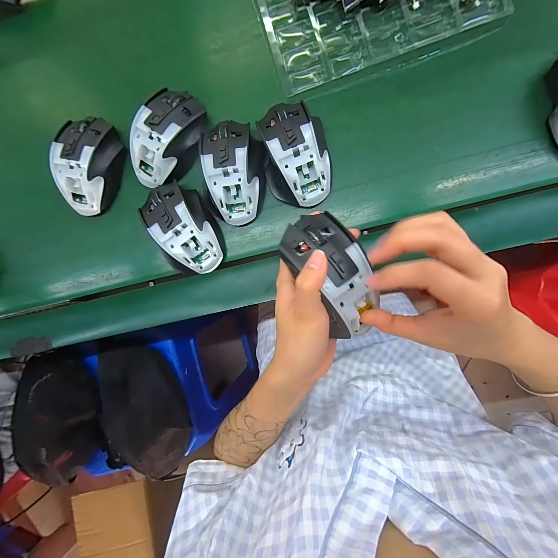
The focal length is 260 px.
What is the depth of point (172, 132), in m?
0.286
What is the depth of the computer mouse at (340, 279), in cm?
21.3
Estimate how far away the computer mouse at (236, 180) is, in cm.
29.3
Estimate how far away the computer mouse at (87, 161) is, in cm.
31.5
